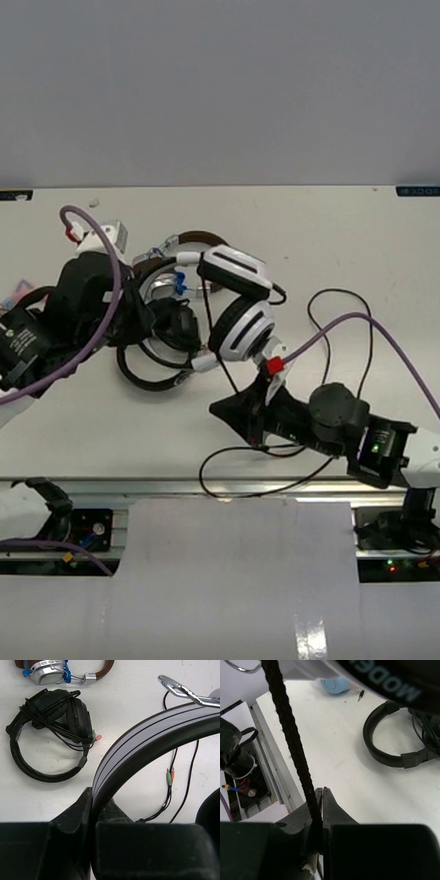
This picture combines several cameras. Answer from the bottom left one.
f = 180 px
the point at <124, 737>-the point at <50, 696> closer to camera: The point at <124, 737>
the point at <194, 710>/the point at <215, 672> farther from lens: The point at <215, 672>
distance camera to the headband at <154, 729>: 0.09 m
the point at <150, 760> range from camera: 0.08 m
